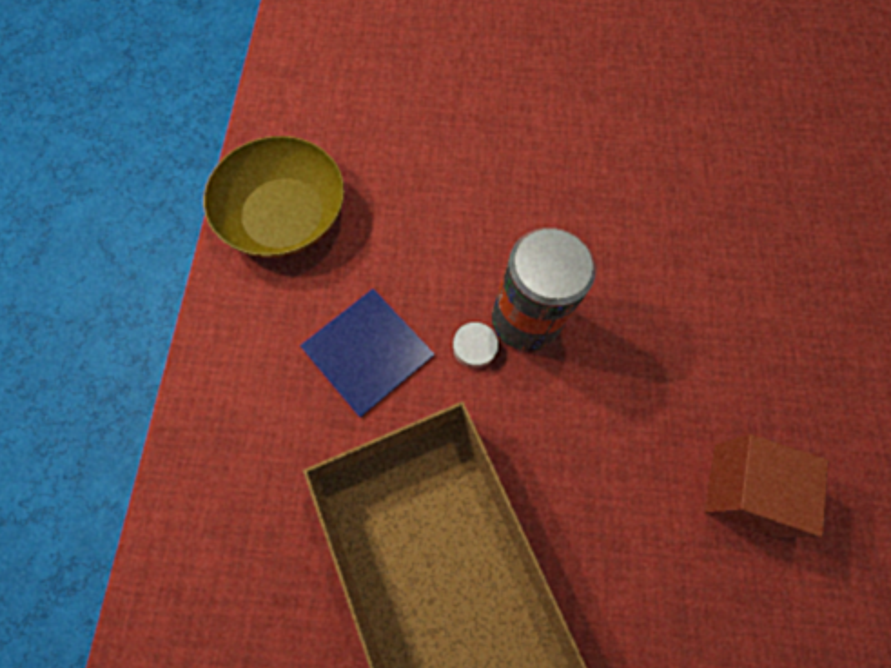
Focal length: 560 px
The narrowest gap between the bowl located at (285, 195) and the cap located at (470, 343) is 15.6 cm.
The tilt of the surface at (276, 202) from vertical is 90 degrees.
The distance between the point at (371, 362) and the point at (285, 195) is 20.4 cm.
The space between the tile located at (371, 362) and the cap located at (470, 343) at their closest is 1.9 cm.
